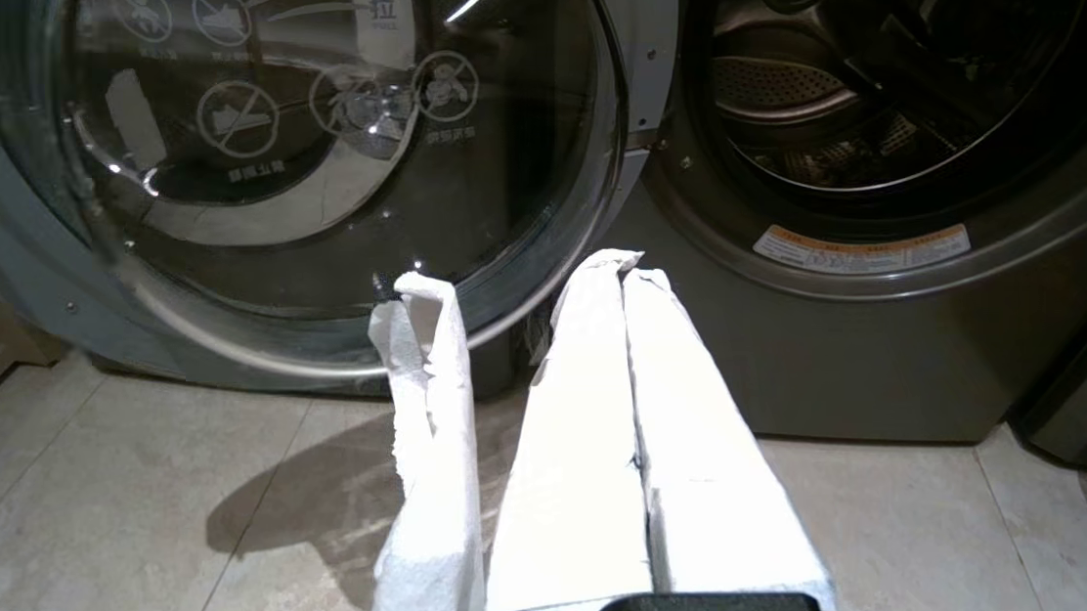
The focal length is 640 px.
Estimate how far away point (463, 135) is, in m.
0.519
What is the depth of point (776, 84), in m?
1.116
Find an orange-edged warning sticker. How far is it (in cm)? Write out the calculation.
Pixel: (832, 258)
Endpoints: (754, 250), (970, 248)
Size in pixels = sqrt((970 - 754)^2 + (250 - 248)^2) = 216 px
Physical size: about 24.4 cm
Depth = focal length * physical size / size in pixels = 640 * 24.4 / 216 = 72.3 cm
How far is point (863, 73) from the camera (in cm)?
109.3
